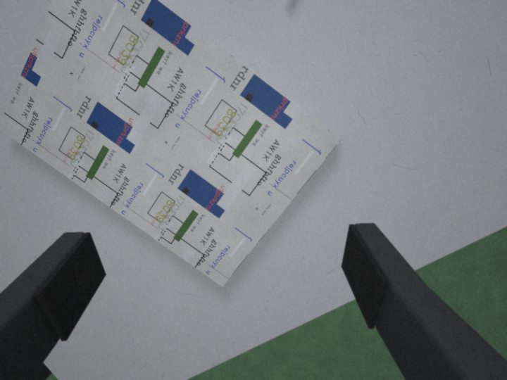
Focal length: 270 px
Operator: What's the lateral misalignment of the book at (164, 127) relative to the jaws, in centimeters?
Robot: 4 cm to the left
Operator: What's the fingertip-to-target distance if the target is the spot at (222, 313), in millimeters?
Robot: about 124 mm
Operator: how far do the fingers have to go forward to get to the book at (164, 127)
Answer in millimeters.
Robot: about 88 mm
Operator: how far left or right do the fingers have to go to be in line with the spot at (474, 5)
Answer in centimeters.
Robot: 14 cm to the right
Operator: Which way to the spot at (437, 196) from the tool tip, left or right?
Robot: right
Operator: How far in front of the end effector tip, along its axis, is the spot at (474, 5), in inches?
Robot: about 4 in
